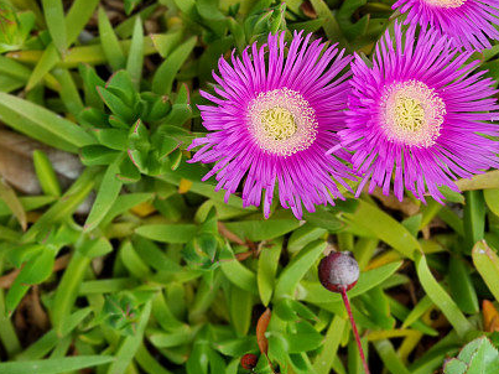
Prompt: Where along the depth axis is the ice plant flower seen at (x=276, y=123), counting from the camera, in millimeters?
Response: Estimated at 497 mm.

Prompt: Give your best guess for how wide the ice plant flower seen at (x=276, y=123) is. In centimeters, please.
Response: About 9.0 cm across.

